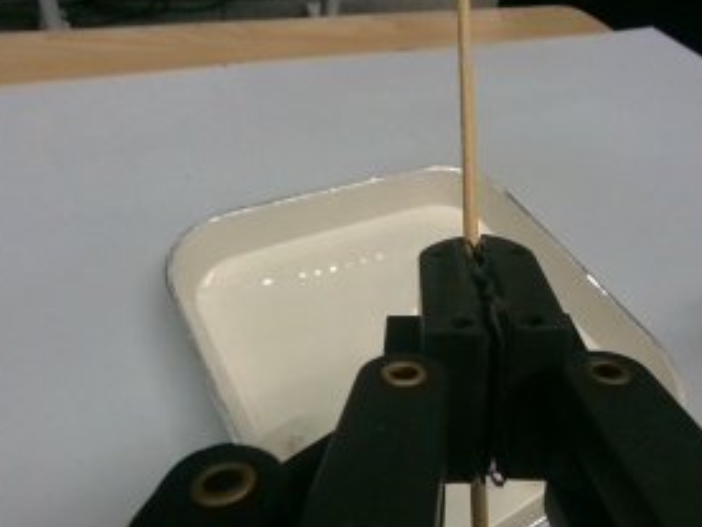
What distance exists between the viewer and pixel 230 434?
160 millimetres

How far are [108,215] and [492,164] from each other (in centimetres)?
18.8

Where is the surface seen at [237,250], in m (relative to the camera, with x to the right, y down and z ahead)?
(-0.044, -0.005, 0.225)

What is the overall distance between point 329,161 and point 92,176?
4.12 inches

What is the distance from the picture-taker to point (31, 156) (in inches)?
10.20

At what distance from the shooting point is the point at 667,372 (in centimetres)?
18.9

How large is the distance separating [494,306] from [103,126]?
25.0cm

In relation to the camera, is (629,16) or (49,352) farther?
(629,16)

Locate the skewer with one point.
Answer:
(466, 100)

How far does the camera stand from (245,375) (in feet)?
0.62

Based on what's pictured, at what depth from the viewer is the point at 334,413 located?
183 millimetres

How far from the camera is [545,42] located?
1.383 ft

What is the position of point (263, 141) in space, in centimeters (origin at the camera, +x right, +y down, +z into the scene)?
(-4.3, -6.1, 28.6)

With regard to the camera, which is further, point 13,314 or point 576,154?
point 576,154

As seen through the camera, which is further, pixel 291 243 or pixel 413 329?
pixel 291 243

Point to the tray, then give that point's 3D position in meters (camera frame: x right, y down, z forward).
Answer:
(214, 235), at (-0.051, -0.010, 0.217)

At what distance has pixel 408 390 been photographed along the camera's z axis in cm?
6.9

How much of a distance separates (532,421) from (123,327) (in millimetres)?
162

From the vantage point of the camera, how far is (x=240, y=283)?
8.57 inches
